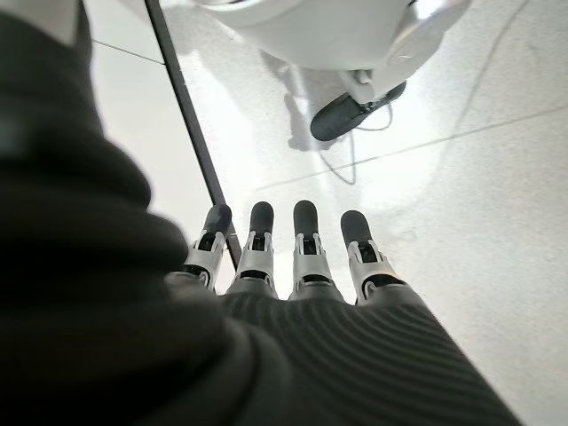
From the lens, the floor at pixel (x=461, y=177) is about 53.5 centimeters away.
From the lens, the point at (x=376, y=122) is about 54.9 centimeters away.
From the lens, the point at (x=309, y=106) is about 56.6 centimeters away.
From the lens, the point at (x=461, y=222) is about 55.5 centimeters away.
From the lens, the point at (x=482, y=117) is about 50.1 centimeters away.
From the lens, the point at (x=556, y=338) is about 56.3 centimeters away.
